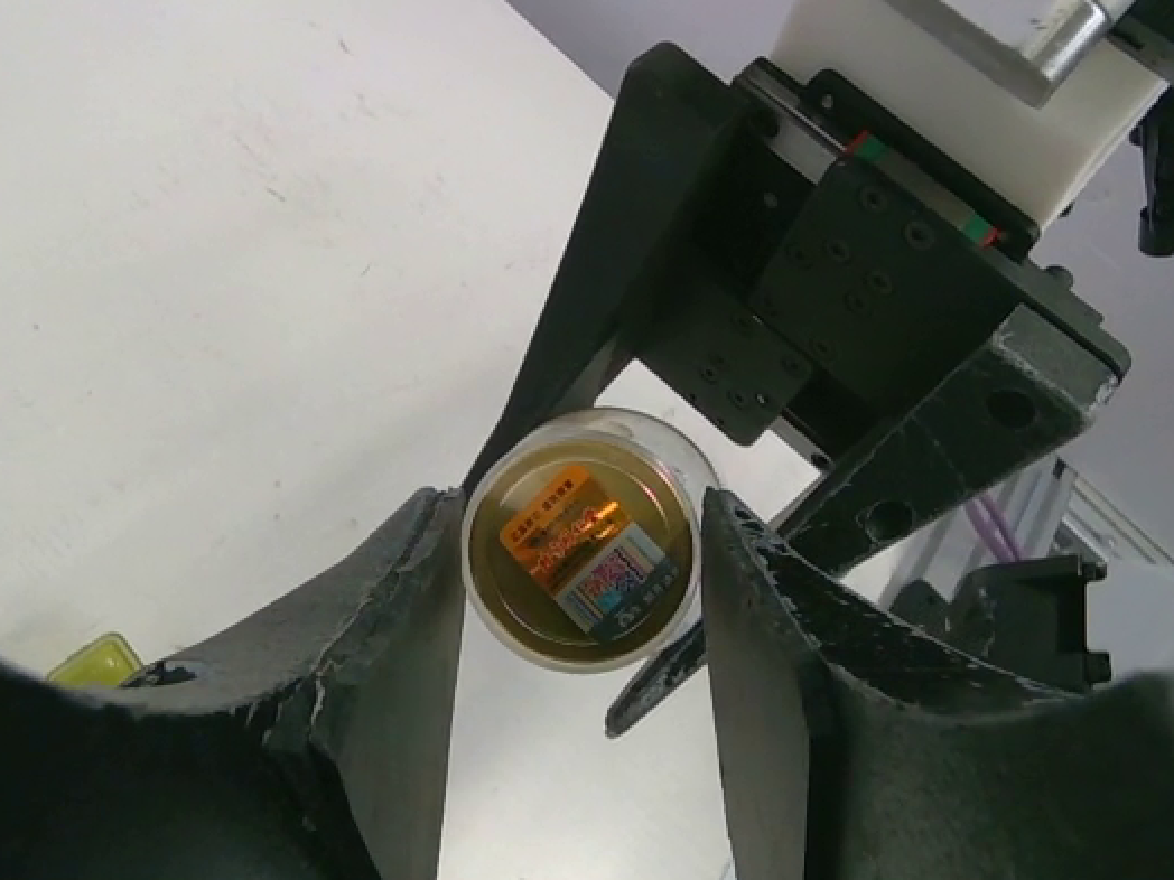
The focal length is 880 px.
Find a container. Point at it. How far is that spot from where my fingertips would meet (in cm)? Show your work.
Where the fingertips would meet: pixel (586, 509), depth ~ 14.9 cm
Container: pixel (581, 522), depth ~ 14.3 cm
Forward = object depth - fingertip depth = 14.3 - 14.9 = -0.6 cm
Right of the fingertips ~ -0.1 cm
Down from the fingertips ~ 0.1 cm
Distance = sqrt(forward**2 + right**2 + down**2) = sqrt((-0.6)**2 + (-0.1)**2 + 0.1**2) = 0.6 cm
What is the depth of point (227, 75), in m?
0.534
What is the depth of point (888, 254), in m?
0.158
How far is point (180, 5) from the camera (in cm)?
55.0
